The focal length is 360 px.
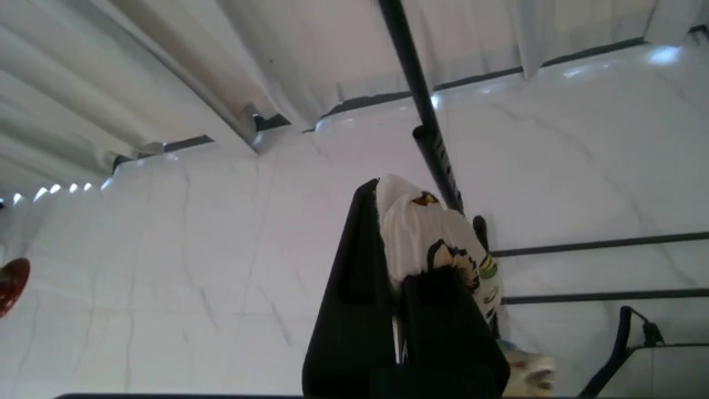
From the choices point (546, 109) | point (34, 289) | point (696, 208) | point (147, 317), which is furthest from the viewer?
point (34, 289)

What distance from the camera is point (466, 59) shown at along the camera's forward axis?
4.455ft

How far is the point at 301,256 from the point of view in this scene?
1381mm

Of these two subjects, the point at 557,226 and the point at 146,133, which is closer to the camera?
the point at 557,226

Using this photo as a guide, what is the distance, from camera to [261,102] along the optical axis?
166.2cm

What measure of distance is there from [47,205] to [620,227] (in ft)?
9.96

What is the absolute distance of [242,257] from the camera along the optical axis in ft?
4.91

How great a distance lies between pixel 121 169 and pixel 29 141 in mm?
436

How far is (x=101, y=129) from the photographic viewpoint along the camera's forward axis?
1837mm

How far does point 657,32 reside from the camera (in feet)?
3.75

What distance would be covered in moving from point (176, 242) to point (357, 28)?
4.088 ft

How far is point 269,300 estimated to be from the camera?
1347mm

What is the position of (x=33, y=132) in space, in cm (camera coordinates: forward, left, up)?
(185.5, 166.6, 35.9)

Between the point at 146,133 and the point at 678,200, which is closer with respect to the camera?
the point at 678,200

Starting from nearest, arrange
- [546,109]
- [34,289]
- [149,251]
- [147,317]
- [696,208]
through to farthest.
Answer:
1. [696,208]
2. [546,109]
3. [147,317]
4. [149,251]
5. [34,289]

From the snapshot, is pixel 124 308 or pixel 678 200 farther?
pixel 124 308

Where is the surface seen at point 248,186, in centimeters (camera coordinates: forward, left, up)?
(166.9, 48.3, 6.6)

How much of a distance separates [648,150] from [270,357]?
4.477 ft

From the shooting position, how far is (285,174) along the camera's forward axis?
1609 millimetres

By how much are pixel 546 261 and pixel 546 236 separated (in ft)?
0.25

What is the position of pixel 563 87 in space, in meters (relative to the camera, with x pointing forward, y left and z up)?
(1.261, -0.743, 0.403)

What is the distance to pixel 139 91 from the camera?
158.3cm

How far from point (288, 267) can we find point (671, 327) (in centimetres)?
114.2
